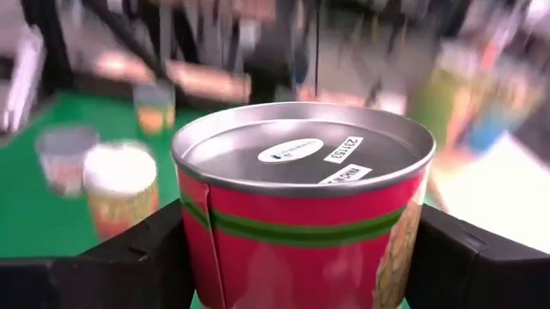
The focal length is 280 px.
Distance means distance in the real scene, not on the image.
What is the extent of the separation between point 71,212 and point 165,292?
33.7cm

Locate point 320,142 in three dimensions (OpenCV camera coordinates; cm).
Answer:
(1.7, -0.3, 9.7)

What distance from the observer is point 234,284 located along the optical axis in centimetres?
6.6

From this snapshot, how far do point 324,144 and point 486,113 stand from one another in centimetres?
31.1

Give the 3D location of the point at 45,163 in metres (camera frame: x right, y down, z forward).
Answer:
(-0.256, 0.013, 0.314)

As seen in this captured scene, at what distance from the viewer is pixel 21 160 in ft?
1.21

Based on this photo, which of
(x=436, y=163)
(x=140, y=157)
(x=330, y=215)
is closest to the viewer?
(x=330, y=215)

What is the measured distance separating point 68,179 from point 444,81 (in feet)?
1.44

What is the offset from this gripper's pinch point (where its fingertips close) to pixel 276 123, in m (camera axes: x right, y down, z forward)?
(-0.009, -0.030, 0.000)

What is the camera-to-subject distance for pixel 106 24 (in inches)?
17.59

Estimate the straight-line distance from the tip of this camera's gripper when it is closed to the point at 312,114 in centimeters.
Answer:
3.4

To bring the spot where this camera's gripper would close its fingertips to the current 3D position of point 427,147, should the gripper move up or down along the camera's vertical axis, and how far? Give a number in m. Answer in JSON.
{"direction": "up", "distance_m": 0.020}

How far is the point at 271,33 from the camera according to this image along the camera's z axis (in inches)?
18.56

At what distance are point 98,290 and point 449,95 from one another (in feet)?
1.10

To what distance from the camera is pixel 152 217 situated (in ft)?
0.25

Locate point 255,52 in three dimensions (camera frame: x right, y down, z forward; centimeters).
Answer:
(-2.7, -16.6, 46.6)

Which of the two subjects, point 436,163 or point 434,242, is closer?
point 434,242

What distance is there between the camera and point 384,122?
99 mm

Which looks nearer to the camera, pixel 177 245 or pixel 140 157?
pixel 177 245

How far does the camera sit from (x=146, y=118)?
0.45 metres

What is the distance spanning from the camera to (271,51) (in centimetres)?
46.4

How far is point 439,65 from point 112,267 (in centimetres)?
33.1

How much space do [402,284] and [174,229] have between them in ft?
0.21

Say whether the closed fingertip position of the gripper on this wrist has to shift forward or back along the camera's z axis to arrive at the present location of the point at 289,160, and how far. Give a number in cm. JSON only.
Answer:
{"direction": "back", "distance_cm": 2.4}

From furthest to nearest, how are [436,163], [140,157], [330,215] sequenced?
[436,163] → [140,157] → [330,215]

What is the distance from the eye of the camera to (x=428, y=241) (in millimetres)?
74

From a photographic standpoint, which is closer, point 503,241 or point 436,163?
point 503,241
